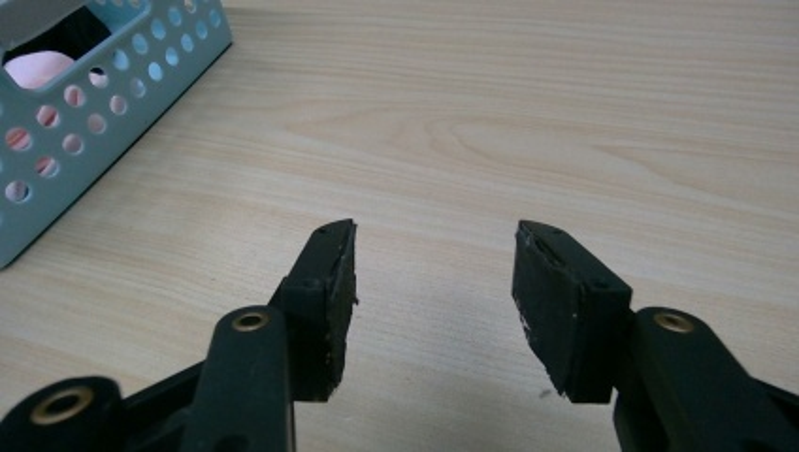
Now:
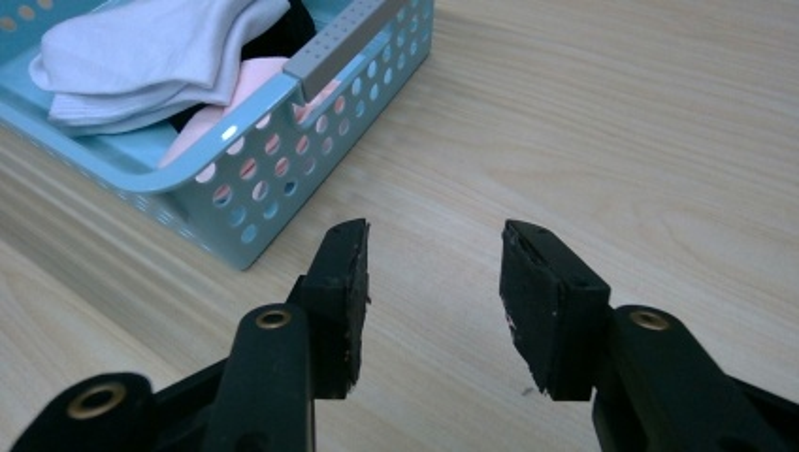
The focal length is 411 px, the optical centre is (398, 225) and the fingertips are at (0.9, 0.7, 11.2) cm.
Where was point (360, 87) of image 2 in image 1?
[129, 63]
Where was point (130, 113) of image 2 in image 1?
out of view
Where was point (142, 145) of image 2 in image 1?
out of view
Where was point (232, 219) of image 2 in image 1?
out of view
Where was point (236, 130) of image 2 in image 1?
out of view
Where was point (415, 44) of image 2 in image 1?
[203, 27]
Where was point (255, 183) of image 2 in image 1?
out of view
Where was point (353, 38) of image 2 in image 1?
out of view
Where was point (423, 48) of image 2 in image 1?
[218, 34]
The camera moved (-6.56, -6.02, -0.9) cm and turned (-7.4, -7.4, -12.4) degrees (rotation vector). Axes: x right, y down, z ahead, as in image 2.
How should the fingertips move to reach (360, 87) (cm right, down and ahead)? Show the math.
Same point in image 1: (129, 63)
Lens distortion: small
Without the rotation = (129, 63) rotated by (7.4, 7.4, 12.4) degrees = (229, -38)
Parallax in x = 229 - 360 = -131 px
Pixels from centre = 229 - 398 = -169 px
Depth = (focal length * move right - pixels from centre * move ahead) / parallax = (411 * (-6.56) - (-169) * (-0.9)) / (-131) = (-2696.16 - 152.1) / (-131) = -2848.26 / (-131) = 21.7 cm
Right of the camera = (x - centre x) * depth / focal length = (360 - 398) * 21.7 / 411 = -2.0 cm
Down from the camera = (y - centre y) * depth / focal length = (87 - 225) * 21.7 / 411 = -7.3 cm
From the fingertips = (right, down, depth) - fingertips = (-2.0, -7.3, 21.7) - (0.9, 0.7, 11.2) = (-2.9, -8.0, 10.5) cm
Would closing now pinch that exact spot? no
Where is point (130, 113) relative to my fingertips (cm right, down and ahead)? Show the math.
Same point in image 1: out of view, so can't triangulate
Depth by eye ~ 23.6 cm
Right of the camera = (x - centre x) * depth / focal length = (130 - 398) * 23.6 / 411 = -15.4 cm
Down from the camera = (y - centre y) * depth / focal length = (113 - 225) * 23.6 / 411 = -6.4 cm
From the fingertips = (right, down, depth) - fingertips = (-15.4, -6.4, 23.6) - (0.9, 0.7, 11.2) = (-16.3, -7.1, 12.4) cm
Would closing now pinch that exact spot? no
